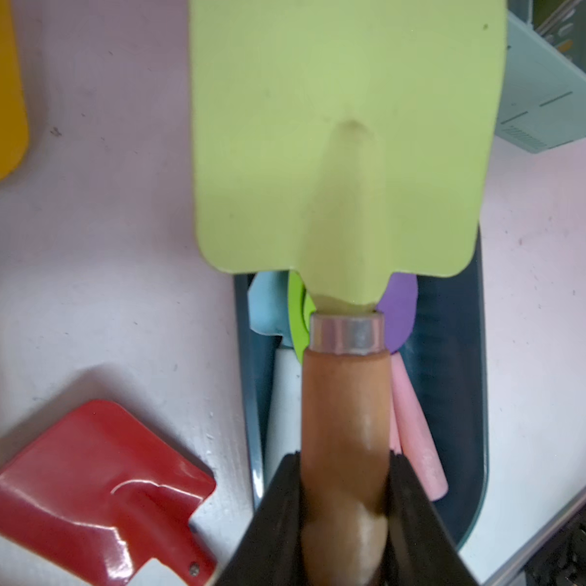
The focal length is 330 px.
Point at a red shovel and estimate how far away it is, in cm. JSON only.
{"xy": [93, 487], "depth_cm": 16.6}
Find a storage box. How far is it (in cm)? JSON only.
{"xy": [454, 386], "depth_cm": 25.4}
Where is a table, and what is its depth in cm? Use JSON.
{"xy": [555, 304], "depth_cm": 39.3}
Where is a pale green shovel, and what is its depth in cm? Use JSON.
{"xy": [341, 137], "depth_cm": 7.7}
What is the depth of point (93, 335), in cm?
17.0
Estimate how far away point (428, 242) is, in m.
0.088
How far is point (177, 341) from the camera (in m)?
0.190
